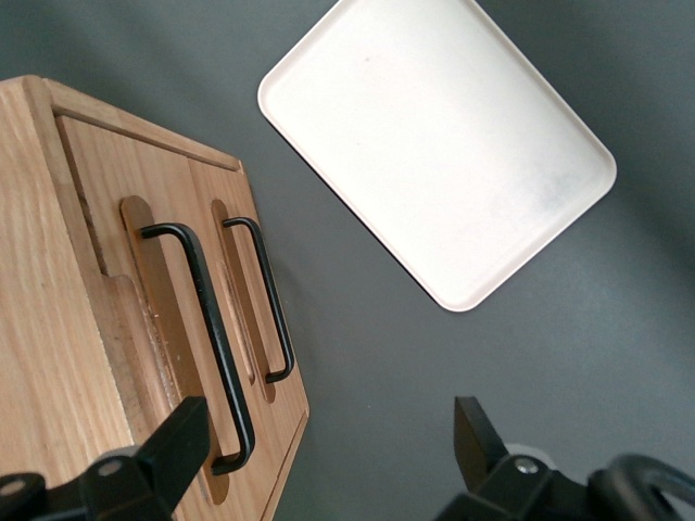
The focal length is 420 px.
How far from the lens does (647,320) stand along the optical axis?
512mm

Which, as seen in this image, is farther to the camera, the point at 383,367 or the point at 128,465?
the point at 383,367

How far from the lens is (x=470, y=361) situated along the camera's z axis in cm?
53.5

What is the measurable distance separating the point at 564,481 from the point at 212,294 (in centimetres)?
22.2

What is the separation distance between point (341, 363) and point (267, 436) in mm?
173

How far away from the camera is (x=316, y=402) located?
557 millimetres

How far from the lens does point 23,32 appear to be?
0.522 meters

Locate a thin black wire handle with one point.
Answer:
[218,338]

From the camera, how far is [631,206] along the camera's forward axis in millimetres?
498

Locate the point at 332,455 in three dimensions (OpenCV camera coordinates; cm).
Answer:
(-2.7, 26.4, 56.5)

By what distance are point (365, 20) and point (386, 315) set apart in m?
0.361

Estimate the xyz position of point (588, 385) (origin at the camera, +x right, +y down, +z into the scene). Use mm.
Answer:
(299, 159, 528)

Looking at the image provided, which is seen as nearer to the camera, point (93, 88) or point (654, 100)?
point (654, 100)

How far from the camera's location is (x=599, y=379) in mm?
525

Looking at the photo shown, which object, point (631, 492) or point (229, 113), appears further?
point (229, 113)

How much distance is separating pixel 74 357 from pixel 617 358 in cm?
57.1

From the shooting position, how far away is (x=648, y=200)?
1.625 ft

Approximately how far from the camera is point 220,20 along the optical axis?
50.6 cm
